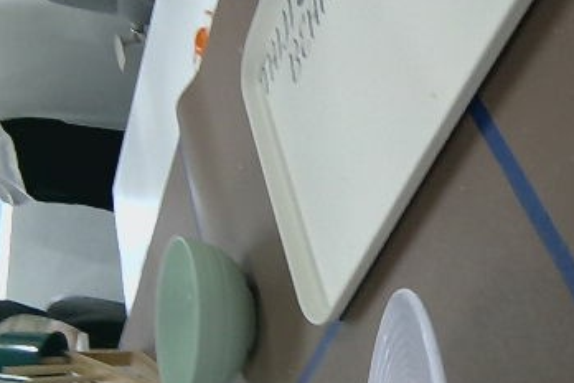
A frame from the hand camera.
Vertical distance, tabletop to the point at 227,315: 3.2 cm.
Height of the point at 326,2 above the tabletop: 0.0 cm.
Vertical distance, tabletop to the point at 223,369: 3.0 cm.
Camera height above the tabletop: 21.3 cm.
